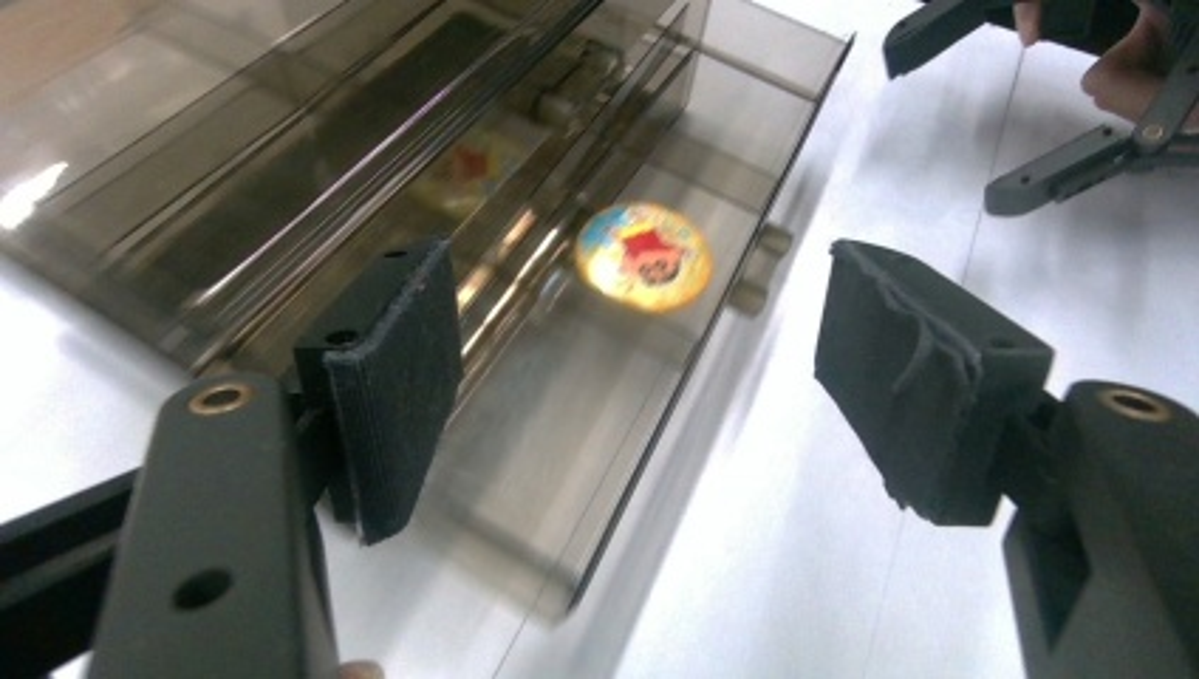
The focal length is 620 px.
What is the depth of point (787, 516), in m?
0.197
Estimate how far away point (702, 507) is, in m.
0.196
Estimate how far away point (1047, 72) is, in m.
0.344
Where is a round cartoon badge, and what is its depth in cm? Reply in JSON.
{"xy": [643, 256], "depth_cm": 19.6}
